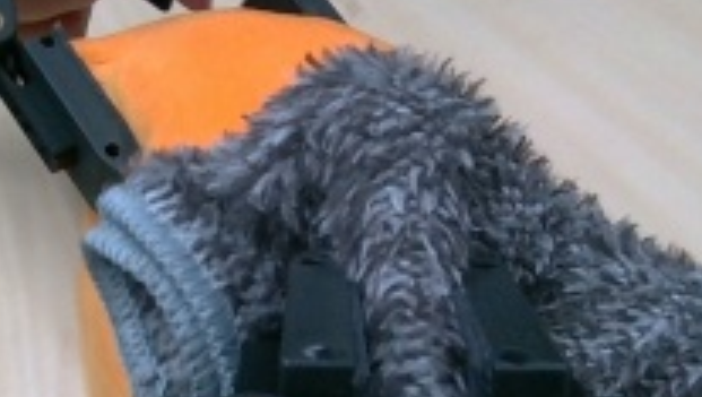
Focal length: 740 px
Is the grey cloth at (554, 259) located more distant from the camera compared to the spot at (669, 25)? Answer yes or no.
No
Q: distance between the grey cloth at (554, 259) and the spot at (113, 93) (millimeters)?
Taking depth into account, the grey cloth at (554, 259) and the spot at (113, 93) are 85 mm apart.
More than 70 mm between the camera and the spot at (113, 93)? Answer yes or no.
Yes
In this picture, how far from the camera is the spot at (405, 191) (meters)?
The spot at (405, 191) sits 0.098 m from the camera.
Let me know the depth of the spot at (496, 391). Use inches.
The distance between the lens and the spot at (496, 391) is 2.9 in.
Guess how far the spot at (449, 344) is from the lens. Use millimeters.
Measured from the camera, the spot at (449, 344) is 84 mm away.
